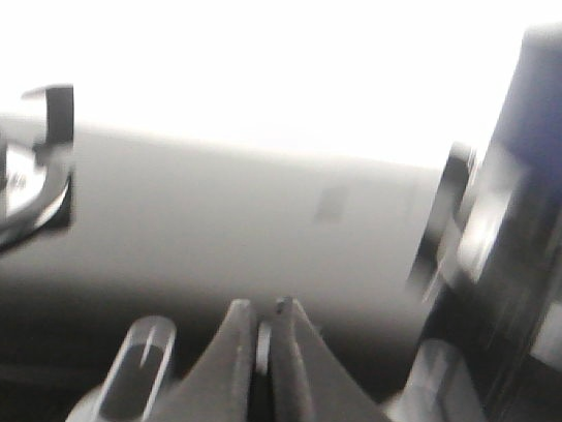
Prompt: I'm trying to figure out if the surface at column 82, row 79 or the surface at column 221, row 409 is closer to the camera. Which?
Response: The surface at column 221, row 409 is nearer.

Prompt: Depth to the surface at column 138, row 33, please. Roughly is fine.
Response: Looks like 53 cm.

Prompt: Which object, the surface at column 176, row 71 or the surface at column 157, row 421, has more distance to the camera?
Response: The surface at column 176, row 71 is deeper.

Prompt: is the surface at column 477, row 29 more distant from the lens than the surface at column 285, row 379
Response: Yes

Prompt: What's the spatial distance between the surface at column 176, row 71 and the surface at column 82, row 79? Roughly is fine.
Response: They're about 10 cm apart.

